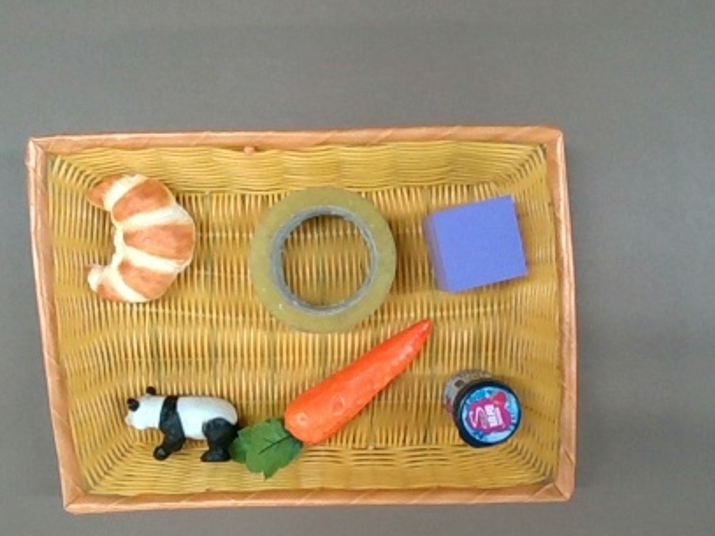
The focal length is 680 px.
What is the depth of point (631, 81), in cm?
56.1
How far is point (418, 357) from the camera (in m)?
0.571
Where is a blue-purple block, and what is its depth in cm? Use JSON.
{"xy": [475, 245], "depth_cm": 50.5}
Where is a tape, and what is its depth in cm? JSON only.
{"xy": [308, 204], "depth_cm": 51.7}
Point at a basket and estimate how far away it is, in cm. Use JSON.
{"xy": [206, 340], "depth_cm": 56.9}
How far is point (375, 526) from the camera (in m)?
0.583
